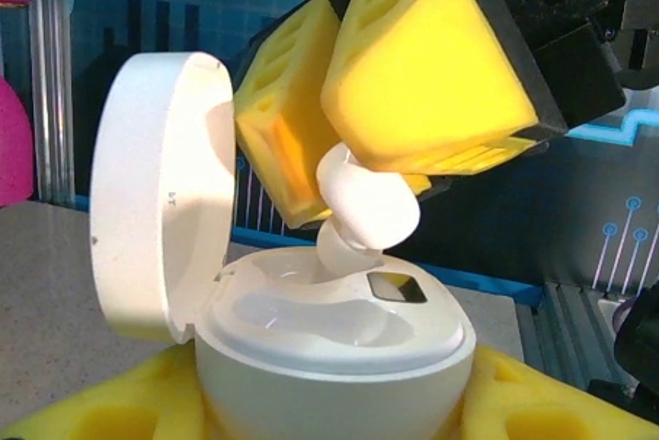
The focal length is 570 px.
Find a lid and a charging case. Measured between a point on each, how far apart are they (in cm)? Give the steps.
Lid: at (156, 260), depth ≈ 6.3 cm
Charging case: at (333, 379), depth ≈ 6.2 cm
Difference across the image ≈ 2.4 cm
Depth difference = 6.3 − 6.2 = 0.1 cm
Straight-line distance = √(difference across the image² + depth difference²) = √(2.4² + 0.1²) = 2.4 cm
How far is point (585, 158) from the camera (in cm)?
69.5
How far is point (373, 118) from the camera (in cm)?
9.2
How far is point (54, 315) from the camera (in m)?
0.568
